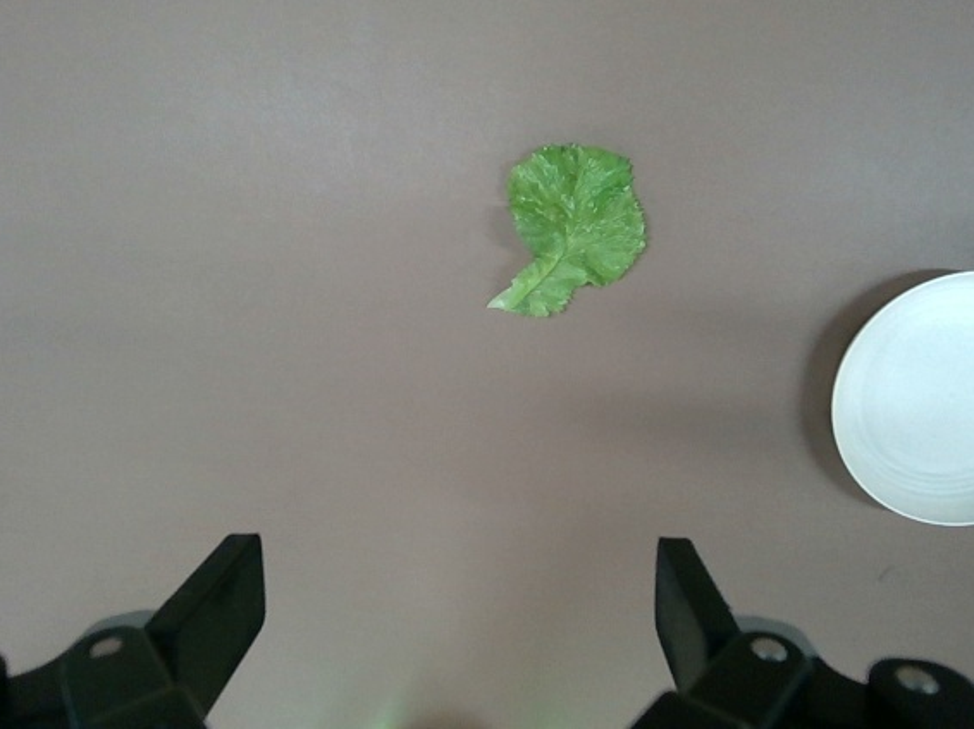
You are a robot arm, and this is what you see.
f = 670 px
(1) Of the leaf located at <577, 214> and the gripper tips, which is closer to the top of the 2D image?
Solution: The leaf located at <577, 214> is nearer the top of the 2D image than the gripper tips.
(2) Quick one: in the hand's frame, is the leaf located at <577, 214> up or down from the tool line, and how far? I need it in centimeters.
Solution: Move 12.0 centimeters up.
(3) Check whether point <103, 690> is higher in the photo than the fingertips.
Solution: No.
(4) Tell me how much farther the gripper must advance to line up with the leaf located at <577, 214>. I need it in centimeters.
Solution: That'd be 42.6 centimeters.
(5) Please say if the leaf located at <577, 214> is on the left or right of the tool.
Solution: Confirmed: right.
